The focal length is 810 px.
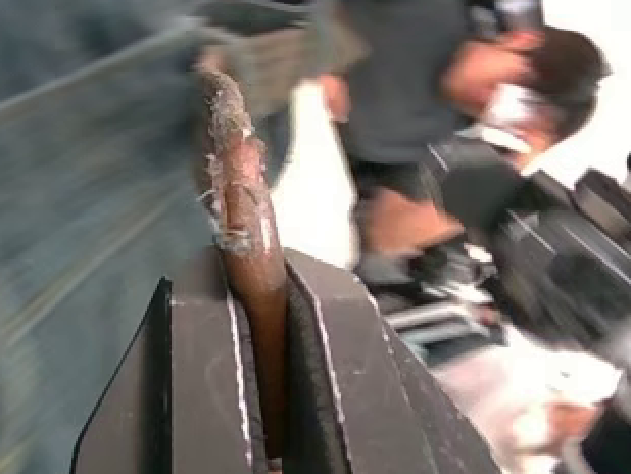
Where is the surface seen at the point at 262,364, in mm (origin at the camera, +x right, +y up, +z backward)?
(-6, -13, -82)

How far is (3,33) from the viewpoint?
19.8 cm

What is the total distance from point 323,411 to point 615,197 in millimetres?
265

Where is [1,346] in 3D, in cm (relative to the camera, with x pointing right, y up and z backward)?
(-6.4, -2.2, -15.7)

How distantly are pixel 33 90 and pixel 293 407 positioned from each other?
0.448 feet

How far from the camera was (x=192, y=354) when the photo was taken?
0.241 ft

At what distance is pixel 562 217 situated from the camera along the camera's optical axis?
0.309m

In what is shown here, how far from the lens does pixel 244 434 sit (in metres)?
0.067

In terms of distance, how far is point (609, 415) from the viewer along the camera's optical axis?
1.279 feet

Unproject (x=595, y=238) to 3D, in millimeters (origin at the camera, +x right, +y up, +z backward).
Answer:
(97, 0, -305)

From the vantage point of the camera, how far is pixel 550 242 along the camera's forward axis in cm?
30.6

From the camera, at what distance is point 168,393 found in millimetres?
70

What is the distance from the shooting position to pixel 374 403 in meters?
0.071

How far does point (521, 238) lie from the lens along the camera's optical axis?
310 millimetres
